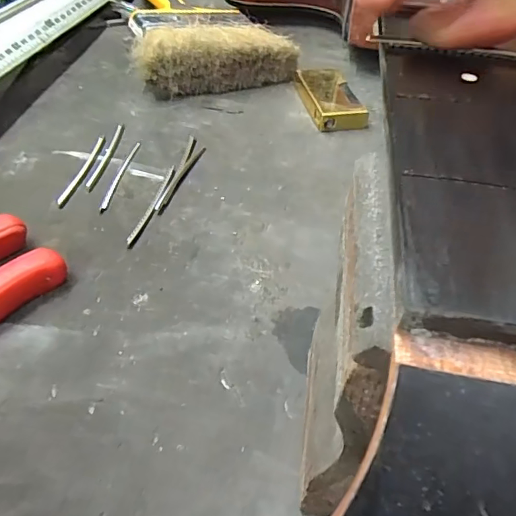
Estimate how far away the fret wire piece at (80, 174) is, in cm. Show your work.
Opposite edges: (105, 138), (58, 207)
Actual size: about 5.0 cm
Apparent size = sqrt((105 - 58)^2 + (207 - 138)^2) = 83 px
Focal length: about 480 px
Distance from the camera = focal length * actual size / apparent size = 480 * 5.0 / 83 = 28.9 cm
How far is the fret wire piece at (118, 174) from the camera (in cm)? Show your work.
Opposite edges: (137, 142), (100, 213)
Actual size: about 4.7 cm
Apparent size = sqrt((137 - 100)^2 + (213 - 142)^2) = 80 px
Distance from the camera = focal length * actual size / apparent size = 480 * 4.7 / 80 = 28.2 cm
